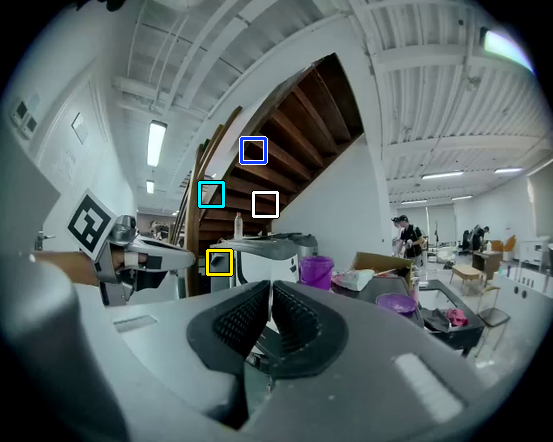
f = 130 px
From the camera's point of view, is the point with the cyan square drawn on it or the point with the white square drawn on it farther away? The point with the white square drawn on it.
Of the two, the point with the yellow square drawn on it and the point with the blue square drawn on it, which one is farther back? The point with the blue square drawn on it.
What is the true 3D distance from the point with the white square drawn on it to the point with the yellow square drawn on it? Roughly 129.2 cm.
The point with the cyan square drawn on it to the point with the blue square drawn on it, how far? Roughly 63.8 cm.
